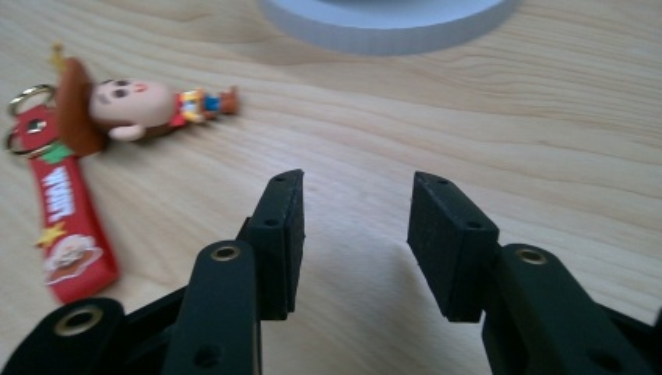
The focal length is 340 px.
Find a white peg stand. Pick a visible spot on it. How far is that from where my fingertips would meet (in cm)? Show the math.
Where the fingertips would meet: at (357, 207), depth ≈ 11.2 cm
White peg stand: at (383, 27), depth ≈ 16.3 cm
Forward = object depth − fingertip depth = 16.3 − 11.2 = 5.1 cm
Right of the fingertips ≈ 1.7 cm
Down from the fingertips ≈ -8.4 cm
Total distance = √(forward² + right² + down²) = √(5.1² + 1.7² + (-8.4)²) = 10.0 cm
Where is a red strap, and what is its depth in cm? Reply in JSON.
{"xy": [78, 261], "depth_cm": 11.2}
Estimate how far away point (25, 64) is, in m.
0.190
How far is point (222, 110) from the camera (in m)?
0.156
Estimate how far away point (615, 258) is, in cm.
11.3
